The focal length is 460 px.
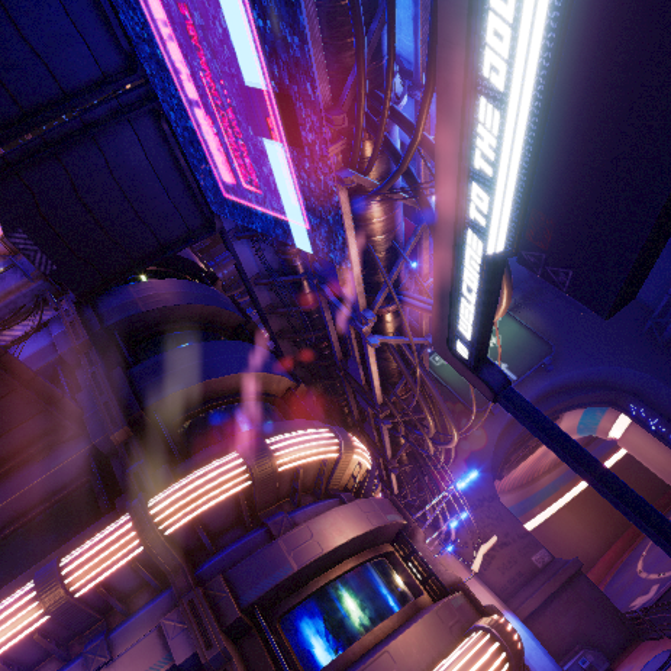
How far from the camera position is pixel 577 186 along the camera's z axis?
2797 mm

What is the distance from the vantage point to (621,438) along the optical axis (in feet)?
133

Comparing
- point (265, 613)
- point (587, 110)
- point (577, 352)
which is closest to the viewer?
point (587, 110)

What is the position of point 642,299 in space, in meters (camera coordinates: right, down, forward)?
(21.66, -2.59, 34.34)

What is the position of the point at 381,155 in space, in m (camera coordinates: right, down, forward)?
(0.81, -3.26, 8.43)

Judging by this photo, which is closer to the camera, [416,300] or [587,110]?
[587,110]

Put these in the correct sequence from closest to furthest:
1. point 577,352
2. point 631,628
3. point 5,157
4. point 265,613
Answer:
point 265,613, point 5,157, point 631,628, point 577,352

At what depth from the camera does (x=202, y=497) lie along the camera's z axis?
8.18 m

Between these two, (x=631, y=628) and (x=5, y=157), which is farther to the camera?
(x=631, y=628)

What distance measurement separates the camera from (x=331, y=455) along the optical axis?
1007 cm

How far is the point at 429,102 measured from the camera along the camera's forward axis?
535 centimetres

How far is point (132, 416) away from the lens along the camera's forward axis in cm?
992

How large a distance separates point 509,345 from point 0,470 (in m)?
31.0

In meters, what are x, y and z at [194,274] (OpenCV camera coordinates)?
(-5.00, -2.15, 16.06)

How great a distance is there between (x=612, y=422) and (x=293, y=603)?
3812cm

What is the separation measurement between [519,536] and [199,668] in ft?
79.4

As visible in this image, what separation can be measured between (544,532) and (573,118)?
62.1m

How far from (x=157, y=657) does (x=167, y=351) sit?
23.0ft

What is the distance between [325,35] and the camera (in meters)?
6.75

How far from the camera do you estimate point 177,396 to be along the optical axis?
10.5 metres

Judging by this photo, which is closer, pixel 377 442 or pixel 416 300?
pixel 416 300

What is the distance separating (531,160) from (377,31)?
466 centimetres

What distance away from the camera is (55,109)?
28.4 feet
